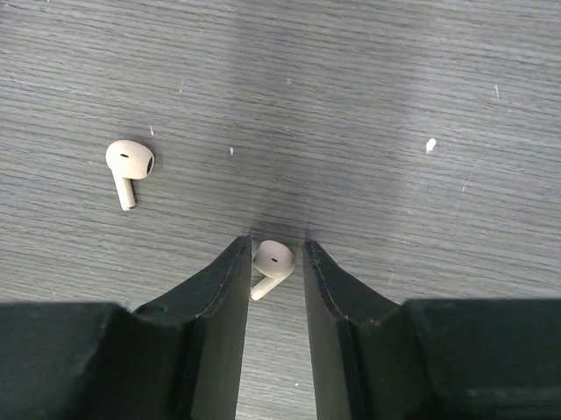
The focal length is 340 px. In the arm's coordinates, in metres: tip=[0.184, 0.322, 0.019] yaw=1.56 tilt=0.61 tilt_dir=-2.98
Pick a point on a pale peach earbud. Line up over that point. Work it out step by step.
Pale peach earbud: pixel (273, 262)
Going straight down, the gripper lands at: (275, 250)
Offset right in the image ≈ -0.001 m
Offset up in the image ≈ -0.005 m
Image right, in the arm's axes = (cos(yaw), sin(yaw)) = (cos(1.56), sin(1.56)) = (0.011, 1.000)
Image up, in the arm's axes = (-sin(yaw), cos(yaw)) = (-1.000, 0.011)
Move = offset right × image right + offset up × image up = -0.001 × (0.011, 1.000) + (-0.005) × (-1.000, 0.011) = (0.005, -0.001) m
Goal = tip + move = (0.184, 0.322) + (0.005, -0.001) = (0.189, 0.321) m
Length of the move = √(0.005² + (-0.001)²) = 0.005 m
Already lined up (within 0.02 m)? 0.005 < 0.02, so yes
